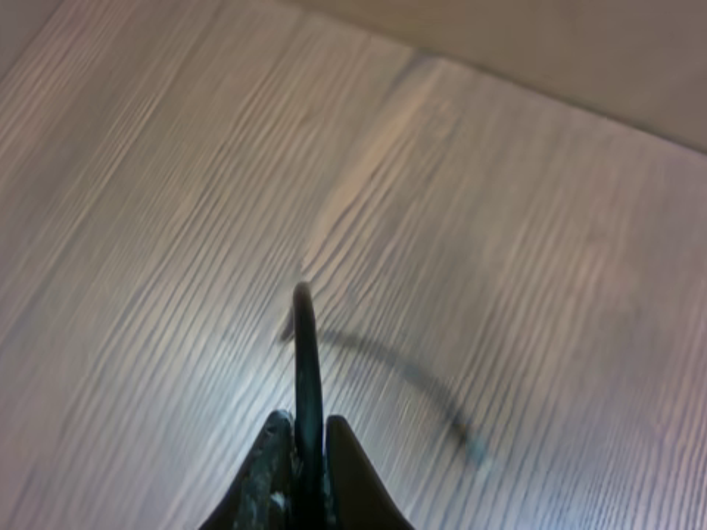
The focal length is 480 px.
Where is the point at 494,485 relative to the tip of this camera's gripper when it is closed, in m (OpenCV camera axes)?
(0.116, 0.137, 0.284)

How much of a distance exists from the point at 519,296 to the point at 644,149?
0.19 metres

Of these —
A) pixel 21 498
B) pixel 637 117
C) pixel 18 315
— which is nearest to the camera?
pixel 21 498

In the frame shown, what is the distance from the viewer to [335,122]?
46.2 cm

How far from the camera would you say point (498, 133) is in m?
0.46

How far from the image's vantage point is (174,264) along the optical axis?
0.42 metres

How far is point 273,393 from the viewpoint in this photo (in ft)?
1.29

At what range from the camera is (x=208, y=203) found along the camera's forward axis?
17.26 inches

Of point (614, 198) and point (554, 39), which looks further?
point (614, 198)

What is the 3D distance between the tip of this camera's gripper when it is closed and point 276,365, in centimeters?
31.3

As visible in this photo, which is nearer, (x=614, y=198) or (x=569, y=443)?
(x=569, y=443)

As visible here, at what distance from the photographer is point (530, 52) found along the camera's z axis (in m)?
0.44

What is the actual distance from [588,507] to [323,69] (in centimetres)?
44.7

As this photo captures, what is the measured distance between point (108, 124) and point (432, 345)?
379 mm

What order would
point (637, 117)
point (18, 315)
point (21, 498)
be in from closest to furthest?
point (21, 498) → point (18, 315) → point (637, 117)

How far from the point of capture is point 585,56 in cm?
42.2

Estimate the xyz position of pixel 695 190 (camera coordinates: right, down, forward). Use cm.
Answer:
(30.5, -6.7, 44.7)

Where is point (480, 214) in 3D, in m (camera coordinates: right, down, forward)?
(0.113, -0.046, 0.439)

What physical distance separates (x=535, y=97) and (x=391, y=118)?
0.14 meters

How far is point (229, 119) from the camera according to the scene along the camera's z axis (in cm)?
46.2

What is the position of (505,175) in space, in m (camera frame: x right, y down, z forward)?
(0.139, -0.082, 0.449)

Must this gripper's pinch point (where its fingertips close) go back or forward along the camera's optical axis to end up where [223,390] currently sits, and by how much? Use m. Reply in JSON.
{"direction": "forward", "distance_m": 0.299}

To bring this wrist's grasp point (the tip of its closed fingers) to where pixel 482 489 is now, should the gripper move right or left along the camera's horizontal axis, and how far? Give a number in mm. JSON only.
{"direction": "right", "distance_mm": 106}

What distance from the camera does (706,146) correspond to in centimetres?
45.4

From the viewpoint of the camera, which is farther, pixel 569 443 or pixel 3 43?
pixel 3 43

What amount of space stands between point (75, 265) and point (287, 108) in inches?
9.84

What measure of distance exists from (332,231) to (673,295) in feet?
0.97
